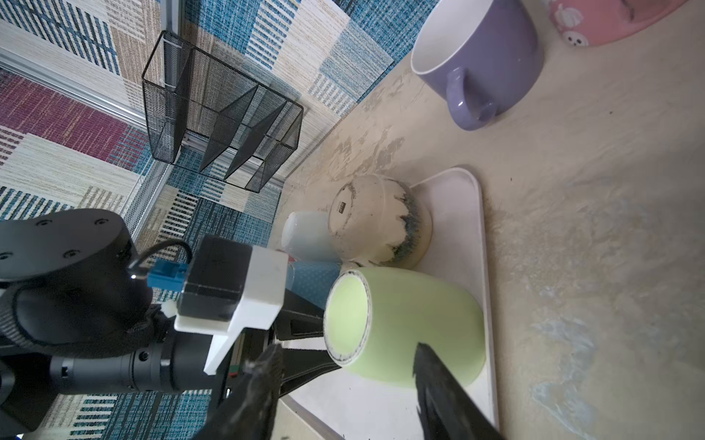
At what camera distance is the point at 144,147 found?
78.9cm

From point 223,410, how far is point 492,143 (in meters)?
0.275

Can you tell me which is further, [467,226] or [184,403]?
[184,403]

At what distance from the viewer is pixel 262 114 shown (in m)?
0.666

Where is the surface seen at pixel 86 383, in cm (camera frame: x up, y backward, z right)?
(-11.2, -17.9, -19.0)

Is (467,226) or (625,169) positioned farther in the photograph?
(467,226)

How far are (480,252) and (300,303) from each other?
0.526 ft

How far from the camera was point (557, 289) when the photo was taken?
167 mm

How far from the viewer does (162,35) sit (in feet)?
1.589

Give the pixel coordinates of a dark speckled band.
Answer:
[411,226]

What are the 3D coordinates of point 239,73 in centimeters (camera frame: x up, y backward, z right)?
(30.2, -55.3, -24.3)

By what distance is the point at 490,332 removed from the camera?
0.610ft

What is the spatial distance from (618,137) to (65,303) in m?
0.362

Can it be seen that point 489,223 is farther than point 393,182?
No

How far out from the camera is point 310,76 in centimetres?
57.5

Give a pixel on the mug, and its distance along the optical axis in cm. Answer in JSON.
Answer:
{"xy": [411, 327], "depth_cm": 16.4}

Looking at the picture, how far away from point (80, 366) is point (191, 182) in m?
0.782

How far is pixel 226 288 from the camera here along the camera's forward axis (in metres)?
0.120

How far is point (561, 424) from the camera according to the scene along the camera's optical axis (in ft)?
0.480
